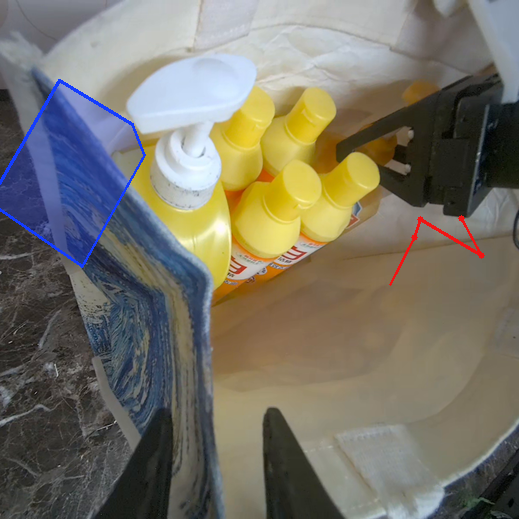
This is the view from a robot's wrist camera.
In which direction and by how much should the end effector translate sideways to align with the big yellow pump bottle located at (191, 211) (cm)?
Left by 1.4 centimeters.
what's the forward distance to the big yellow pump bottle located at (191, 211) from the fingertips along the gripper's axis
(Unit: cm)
Roughly 9.0 centimeters.
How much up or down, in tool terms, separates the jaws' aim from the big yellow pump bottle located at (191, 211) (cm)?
Up by 3.8 centimeters.
